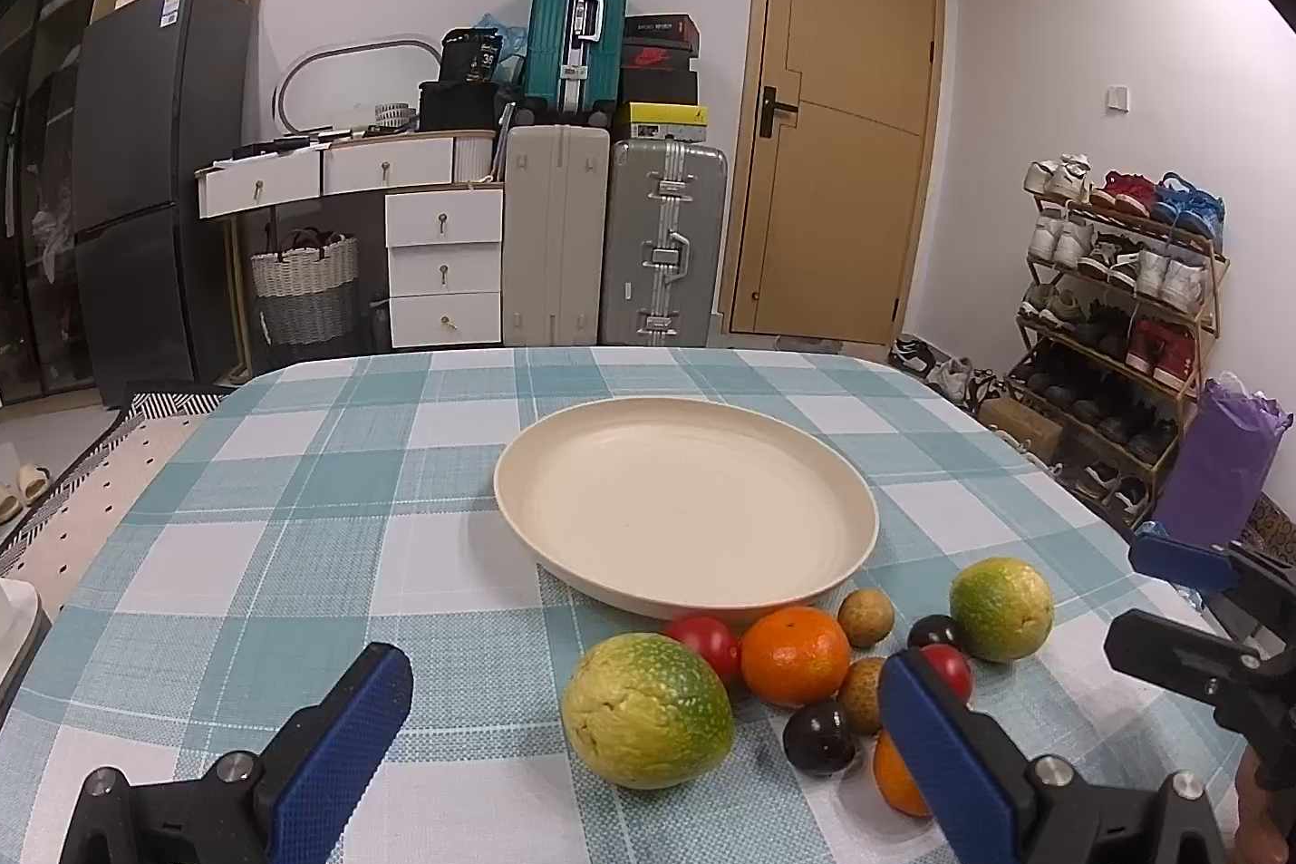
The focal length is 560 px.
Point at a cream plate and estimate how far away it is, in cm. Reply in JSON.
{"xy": [665, 506], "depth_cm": 33.4}
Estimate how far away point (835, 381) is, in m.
0.59
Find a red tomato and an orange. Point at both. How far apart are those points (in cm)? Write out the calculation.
Red tomato: at (701, 633), depth ≈ 21.6 cm
Orange: at (796, 649), depth ≈ 20.3 cm
Gap in the image plane ≈ 3.6 cm
Depth gap = 21.6 - 20.3 = 1.3 cm
Straight-line distance = √(gap in the image plane² + depth gap²) = √(3.6² + 1.3²) = 3.8 cm
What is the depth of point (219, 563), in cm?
24.8
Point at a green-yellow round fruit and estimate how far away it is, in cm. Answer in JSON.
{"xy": [645, 706], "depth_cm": 16.2}
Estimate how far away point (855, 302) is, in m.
2.48
